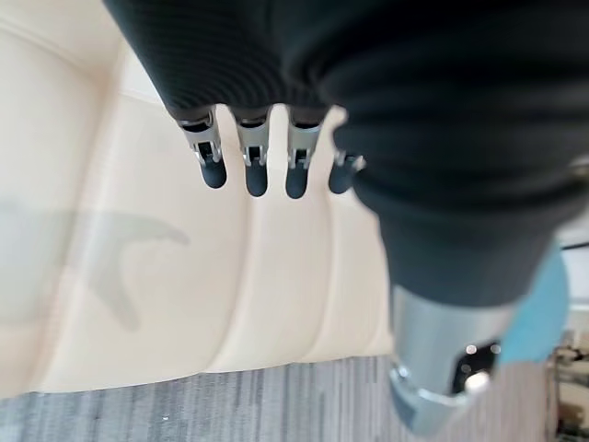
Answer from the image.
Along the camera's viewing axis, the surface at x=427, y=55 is 5.0 centimetres out.
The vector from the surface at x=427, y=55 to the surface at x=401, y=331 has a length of 6.0 centimetres.
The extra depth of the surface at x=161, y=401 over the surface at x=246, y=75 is 40.4 centimetres.
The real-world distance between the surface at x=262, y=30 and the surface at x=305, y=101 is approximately 2.9 centimetres.
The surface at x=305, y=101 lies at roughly 9.4 centimetres from the camera.
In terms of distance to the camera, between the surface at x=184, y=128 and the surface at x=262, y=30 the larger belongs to the surface at x=184, y=128.
